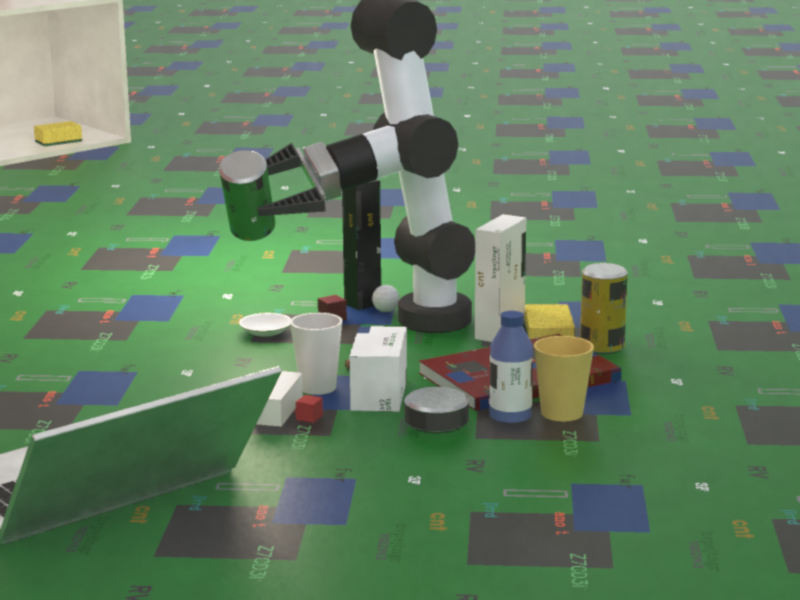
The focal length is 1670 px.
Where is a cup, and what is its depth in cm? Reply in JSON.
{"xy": [563, 375], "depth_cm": 217.9}
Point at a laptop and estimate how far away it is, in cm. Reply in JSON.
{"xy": [129, 455], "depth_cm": 188.2}
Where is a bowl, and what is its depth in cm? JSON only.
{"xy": [265, 324], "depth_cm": 257.1}
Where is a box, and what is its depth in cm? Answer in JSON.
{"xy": [378, 369], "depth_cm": 222.7}
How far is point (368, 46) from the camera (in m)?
2.41
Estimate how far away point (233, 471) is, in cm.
206.4
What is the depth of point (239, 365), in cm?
241.5
